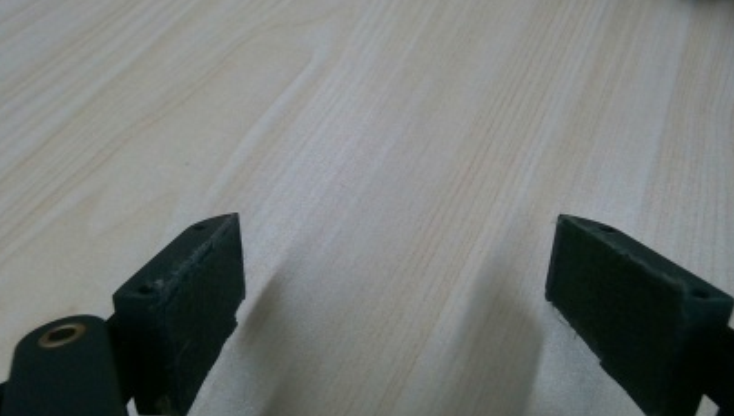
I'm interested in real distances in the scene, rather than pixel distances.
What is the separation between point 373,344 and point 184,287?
0.183 ft

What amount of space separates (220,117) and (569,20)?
146 mm

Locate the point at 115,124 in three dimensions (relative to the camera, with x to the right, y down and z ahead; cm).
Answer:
(-8.9, -3.0, 13.8)

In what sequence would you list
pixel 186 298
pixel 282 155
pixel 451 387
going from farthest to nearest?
pixel 282 155, pixel 451 387, pixel 186 298

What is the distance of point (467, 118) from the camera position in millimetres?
141

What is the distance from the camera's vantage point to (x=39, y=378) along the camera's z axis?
0.166 feet

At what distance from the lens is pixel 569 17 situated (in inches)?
6.51

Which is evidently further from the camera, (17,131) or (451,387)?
(17,131)

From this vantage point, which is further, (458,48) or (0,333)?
(458,48)

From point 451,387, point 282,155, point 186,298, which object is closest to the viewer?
point 186,298

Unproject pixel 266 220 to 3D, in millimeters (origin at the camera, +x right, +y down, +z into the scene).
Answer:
(-31, 4, 122)

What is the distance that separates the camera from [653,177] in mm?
130

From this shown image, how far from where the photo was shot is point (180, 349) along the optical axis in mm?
66

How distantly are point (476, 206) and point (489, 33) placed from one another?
0.08 m

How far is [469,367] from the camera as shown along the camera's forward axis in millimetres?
104

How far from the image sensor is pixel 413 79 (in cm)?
14.8

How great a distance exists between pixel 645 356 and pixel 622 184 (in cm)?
7.7

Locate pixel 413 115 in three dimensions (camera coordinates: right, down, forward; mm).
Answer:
(16, -33, 141)

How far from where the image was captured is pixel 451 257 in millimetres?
117

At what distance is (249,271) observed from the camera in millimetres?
115

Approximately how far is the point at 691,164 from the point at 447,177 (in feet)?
0.27

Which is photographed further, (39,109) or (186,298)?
(39,109)

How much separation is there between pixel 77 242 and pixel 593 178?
6.46 inches
